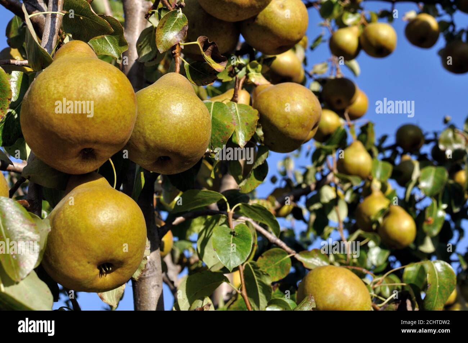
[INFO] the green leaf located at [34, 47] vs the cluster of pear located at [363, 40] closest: the green leaf
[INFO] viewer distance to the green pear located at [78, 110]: 51.4 centimetres
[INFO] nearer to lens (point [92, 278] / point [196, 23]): point [92, 278]
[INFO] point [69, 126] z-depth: 51.3 centimetres
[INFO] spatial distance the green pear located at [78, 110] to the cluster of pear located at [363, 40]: 89.8 centimetres
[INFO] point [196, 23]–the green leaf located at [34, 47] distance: 23.1 centimetres
